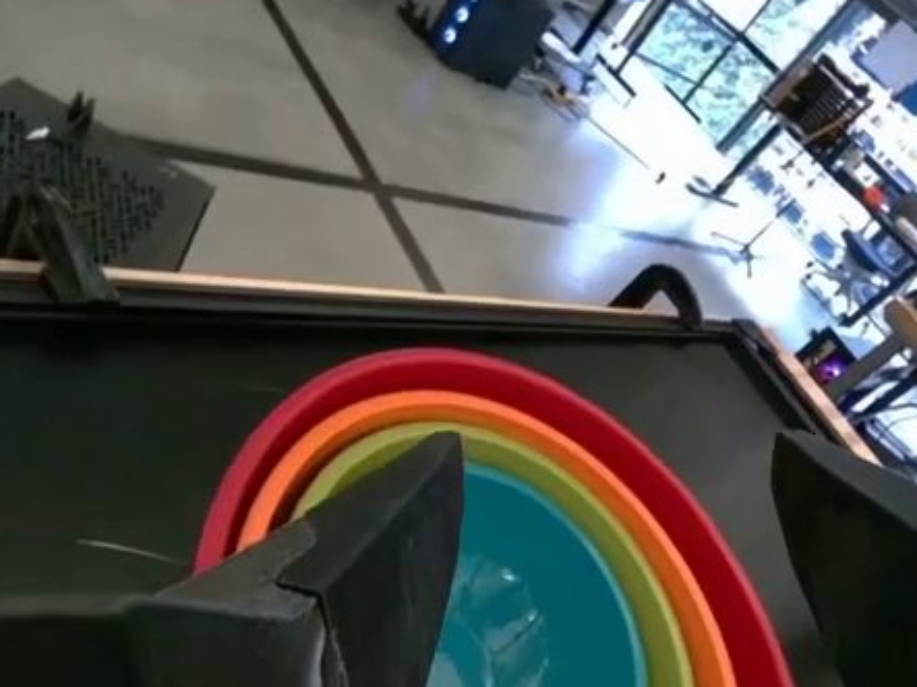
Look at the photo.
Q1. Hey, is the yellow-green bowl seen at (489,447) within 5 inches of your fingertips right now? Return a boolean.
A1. False

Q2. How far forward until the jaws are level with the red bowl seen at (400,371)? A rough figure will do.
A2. It's 17 centimetres.

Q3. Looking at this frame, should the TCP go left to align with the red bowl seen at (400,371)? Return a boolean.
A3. True

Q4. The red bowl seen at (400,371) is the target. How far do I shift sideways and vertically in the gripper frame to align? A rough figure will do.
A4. The gripper should go 8 centimetres left and 5 centimetres down.

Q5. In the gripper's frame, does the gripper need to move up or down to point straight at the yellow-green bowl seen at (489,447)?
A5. Move the gripper down.

